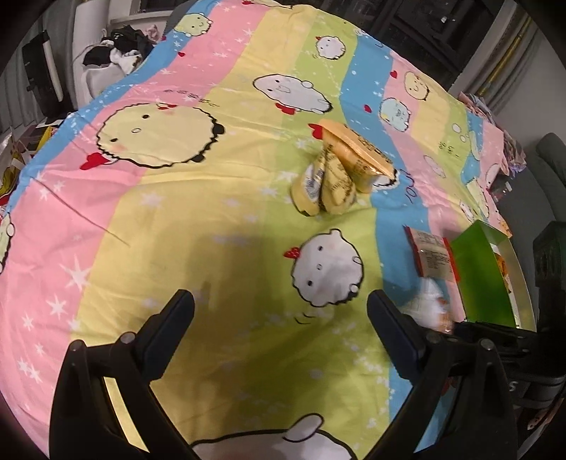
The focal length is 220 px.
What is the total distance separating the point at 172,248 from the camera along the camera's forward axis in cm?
13.8

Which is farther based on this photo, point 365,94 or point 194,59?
point 365,94

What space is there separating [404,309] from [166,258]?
0.658 feet

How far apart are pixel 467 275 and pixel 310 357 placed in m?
0.238

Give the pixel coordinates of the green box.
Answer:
[485, 272]

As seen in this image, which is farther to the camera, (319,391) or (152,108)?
(152,108)

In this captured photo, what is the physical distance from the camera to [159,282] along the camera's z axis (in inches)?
4.84

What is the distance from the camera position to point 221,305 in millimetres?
130

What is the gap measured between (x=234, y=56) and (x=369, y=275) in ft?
1.534

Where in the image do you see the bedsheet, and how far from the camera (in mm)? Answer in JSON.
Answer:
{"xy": [177, 212], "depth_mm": 153}

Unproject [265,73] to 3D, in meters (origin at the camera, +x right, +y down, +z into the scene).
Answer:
(-0.038, -0.327, 0.361)

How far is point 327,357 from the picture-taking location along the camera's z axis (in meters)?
0.129

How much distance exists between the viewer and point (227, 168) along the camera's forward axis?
196 millimetres

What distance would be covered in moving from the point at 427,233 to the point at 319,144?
185 millimetres

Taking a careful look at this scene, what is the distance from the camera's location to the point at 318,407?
0.105m

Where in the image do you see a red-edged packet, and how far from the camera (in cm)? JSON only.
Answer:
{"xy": [432, 255], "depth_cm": 21.3}

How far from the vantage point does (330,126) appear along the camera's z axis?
174 millimetres

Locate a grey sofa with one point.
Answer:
[552,177]

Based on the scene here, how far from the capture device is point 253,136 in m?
0.236

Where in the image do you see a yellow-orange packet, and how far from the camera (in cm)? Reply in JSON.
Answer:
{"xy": [354, 147], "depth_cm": 17.2}

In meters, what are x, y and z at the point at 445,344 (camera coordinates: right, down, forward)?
(0.061, 0.042, 0.056)

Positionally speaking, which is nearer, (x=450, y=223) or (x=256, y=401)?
(x=256, y=401)
